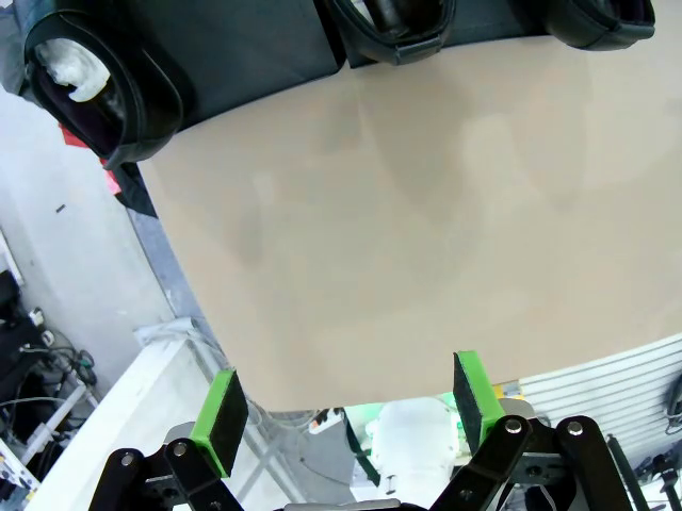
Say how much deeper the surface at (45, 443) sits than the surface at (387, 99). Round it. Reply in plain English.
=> Something like 133 centimetres.
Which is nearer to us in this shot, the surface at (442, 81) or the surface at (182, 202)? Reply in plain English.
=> I'd say the surface at (442, 81).
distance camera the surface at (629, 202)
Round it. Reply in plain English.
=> I'd estimate 33 centimetres.
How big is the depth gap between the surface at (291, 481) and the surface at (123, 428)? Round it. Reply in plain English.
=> Approximately 86 centimetres.
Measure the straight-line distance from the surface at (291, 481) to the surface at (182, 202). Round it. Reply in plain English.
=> Roughly 213 centimetres.
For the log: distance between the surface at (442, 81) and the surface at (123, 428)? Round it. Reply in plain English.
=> Close to 146 centimetres.
